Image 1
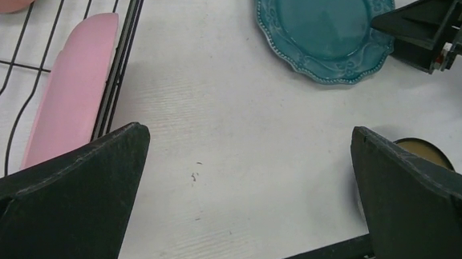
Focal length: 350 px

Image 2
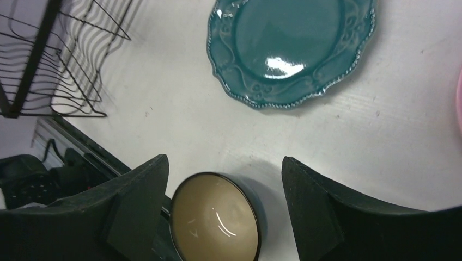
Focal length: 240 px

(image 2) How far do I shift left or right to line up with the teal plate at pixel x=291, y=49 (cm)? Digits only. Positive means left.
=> -7.7
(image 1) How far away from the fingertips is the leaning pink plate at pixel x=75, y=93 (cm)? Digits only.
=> 10.6
